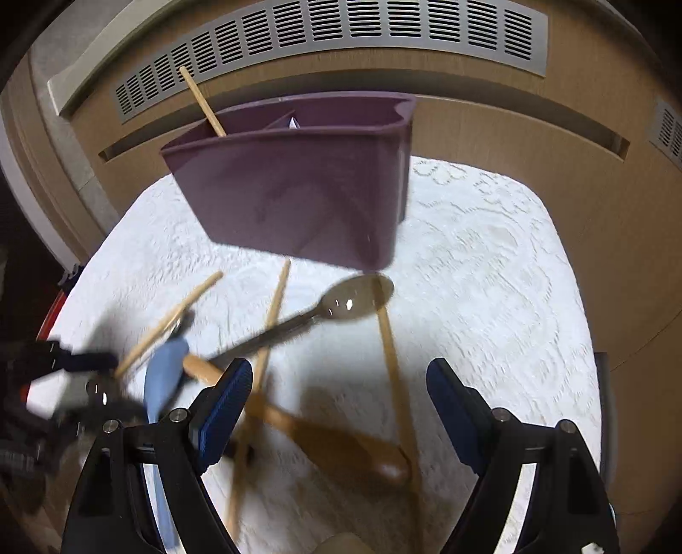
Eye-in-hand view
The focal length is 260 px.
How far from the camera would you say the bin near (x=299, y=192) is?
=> ~0.15 m
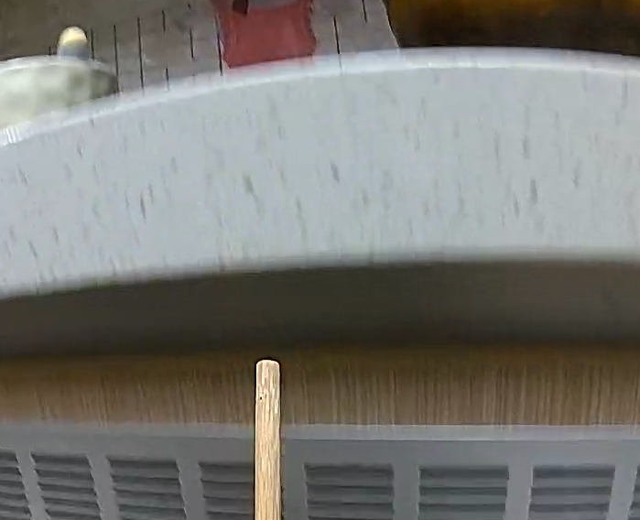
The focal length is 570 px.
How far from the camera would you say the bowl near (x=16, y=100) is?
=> ~0.27 m
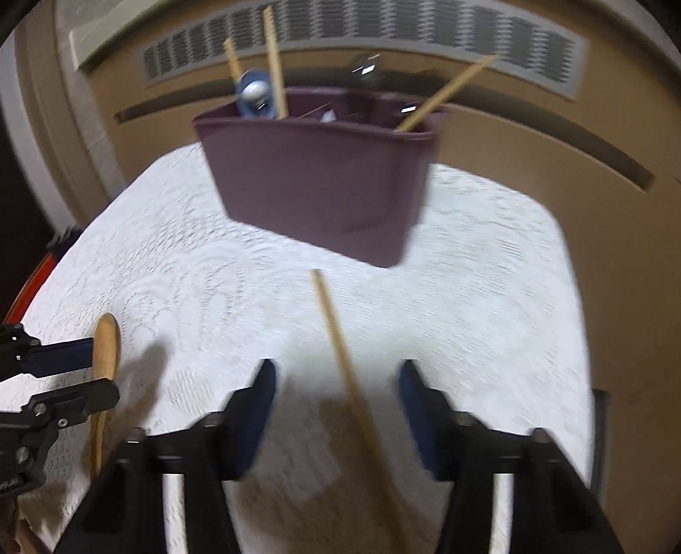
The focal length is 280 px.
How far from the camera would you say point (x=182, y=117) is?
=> ~0.34 m
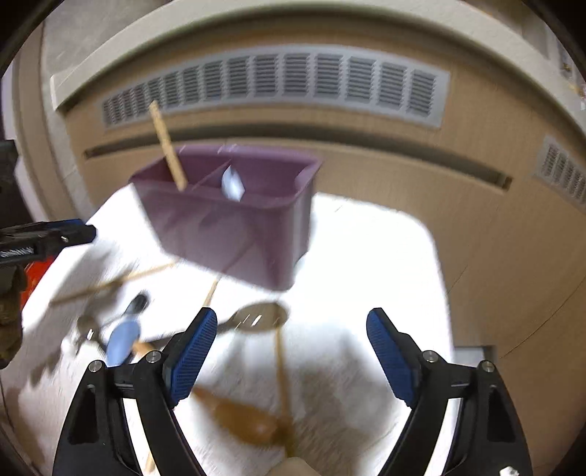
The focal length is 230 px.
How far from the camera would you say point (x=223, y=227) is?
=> ~0.17 m
